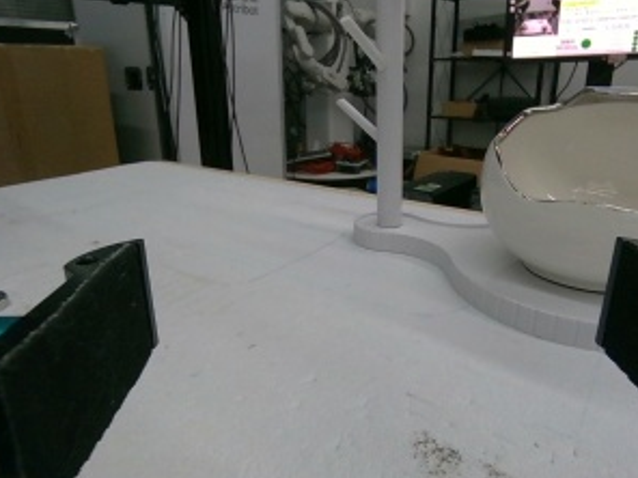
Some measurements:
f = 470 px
- the bowl at column 617, row 186 z distance from camera: 291 millimeters.
- shallower of pixel column 341, row 425 and pixel column 121, row 93: Pixel column 341, row 425.
- est. distance pixel column 251, row 444 to the bowl at column 617, row 186: 267 millimeters.
- closer: pixel column 585, row 440 or pixel column 436, row 324: Pixel column 585, row 440.
- Euclidean pixel column 121, row 93–pixel column 341, row 425: 2530 millimeters.
